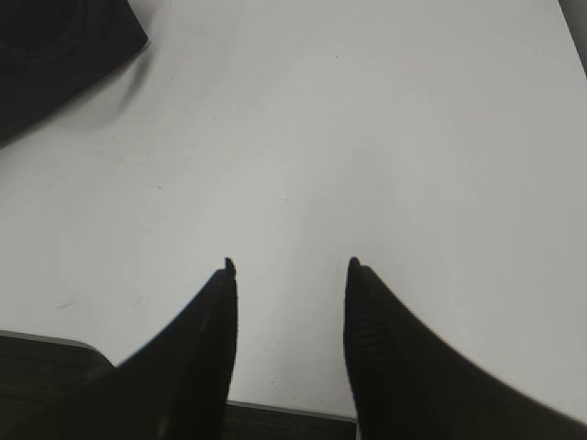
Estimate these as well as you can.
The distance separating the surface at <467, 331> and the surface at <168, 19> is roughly 0.469 m.
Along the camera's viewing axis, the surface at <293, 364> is 0.323 m out.
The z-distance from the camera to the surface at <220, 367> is 0.097 m.
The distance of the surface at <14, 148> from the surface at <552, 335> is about 0.487 m.
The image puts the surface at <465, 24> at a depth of 0.560 m.
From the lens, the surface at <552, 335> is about 0.341 m away.
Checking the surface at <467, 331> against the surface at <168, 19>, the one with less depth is the surface at <467, 331>.
